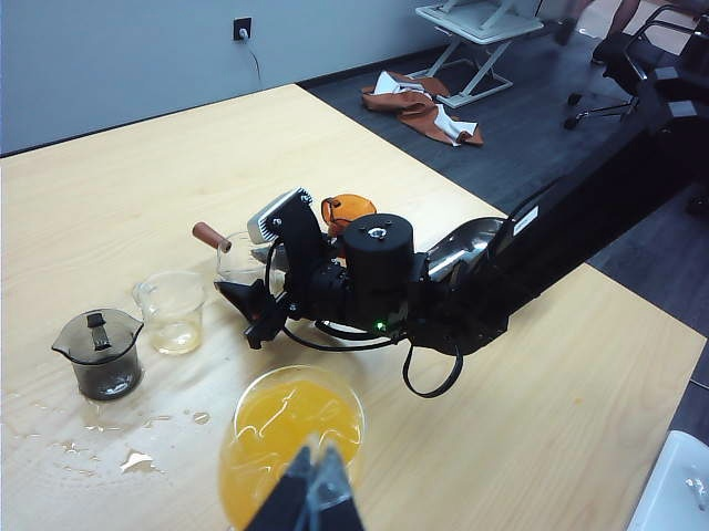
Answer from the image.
From the camera, pixel 155,66 is more distant than pixel 432,186 by 1.23 meters.
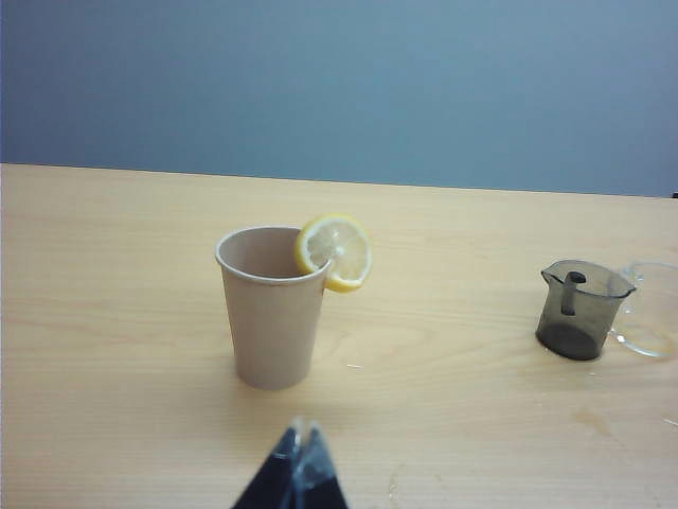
From the camera, pixel 432,89 is more distant than pixel 413,367 by 0.32 meters.
